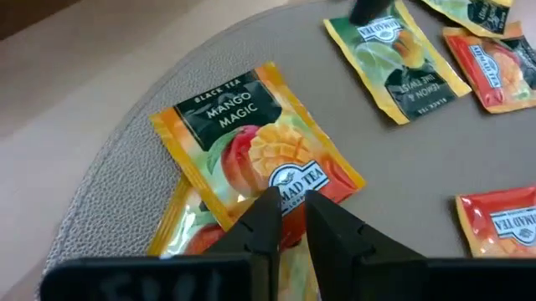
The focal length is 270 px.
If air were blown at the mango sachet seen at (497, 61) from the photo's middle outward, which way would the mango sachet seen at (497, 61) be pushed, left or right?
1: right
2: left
1

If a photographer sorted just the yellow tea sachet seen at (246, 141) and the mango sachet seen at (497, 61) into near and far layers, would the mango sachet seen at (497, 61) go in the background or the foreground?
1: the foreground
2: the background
2

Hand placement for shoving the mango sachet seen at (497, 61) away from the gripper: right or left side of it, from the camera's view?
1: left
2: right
1

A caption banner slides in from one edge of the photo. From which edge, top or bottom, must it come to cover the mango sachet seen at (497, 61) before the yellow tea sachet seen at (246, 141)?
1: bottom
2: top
2

